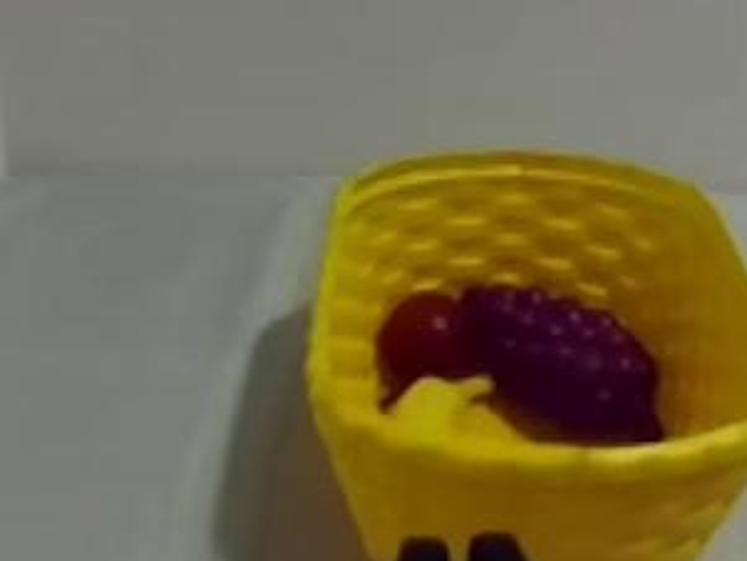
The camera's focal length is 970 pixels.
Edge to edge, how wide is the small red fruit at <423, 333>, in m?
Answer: About 0.046 m across.
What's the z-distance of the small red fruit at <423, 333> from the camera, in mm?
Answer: Estimated at 483 mm.
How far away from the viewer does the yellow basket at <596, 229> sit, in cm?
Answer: Approximately 50.5 cm.
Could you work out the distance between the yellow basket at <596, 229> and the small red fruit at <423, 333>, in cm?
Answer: I get 11.0 cm.
